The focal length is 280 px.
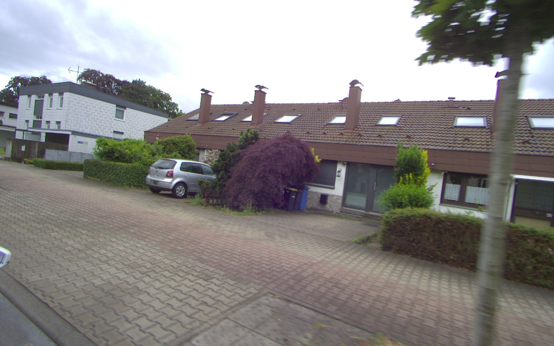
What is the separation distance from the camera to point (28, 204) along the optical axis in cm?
706

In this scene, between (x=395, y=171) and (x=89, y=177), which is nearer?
(x=395, y=171)

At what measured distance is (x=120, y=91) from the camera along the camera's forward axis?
5807 centimetres

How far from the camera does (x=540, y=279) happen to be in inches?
197

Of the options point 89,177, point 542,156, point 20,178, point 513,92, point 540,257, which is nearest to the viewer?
point 513,92

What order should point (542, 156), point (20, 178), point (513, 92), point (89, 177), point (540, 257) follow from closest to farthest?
1. point (513, 92)
2. point (540, 257)
3. point (542, 156)
4. point (20, 178)
5. point (89, 177)

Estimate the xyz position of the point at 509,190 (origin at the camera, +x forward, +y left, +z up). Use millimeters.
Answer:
(1655, -1342, -54)

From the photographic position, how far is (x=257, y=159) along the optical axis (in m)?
9.82

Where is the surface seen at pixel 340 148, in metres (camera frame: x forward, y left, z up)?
(12.73, -2.79, 1.39)

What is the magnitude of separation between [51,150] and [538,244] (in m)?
25.2

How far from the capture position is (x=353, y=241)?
6.88 m

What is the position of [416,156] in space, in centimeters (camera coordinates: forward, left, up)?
(990, -479, 82)

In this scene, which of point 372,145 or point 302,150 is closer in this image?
point 302,150

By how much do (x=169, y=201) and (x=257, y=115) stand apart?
29.8ft

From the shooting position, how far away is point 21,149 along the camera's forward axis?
18752mm

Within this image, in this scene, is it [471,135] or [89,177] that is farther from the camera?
[89,177]

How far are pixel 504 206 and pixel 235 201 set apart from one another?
28.6ft

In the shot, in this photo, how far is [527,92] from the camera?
1642 millimetres

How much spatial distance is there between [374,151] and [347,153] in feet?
3.71

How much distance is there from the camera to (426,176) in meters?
10.2

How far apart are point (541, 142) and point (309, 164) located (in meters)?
8.21

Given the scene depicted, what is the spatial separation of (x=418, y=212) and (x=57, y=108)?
34.4 meters

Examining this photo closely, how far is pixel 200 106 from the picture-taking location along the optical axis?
19730mm
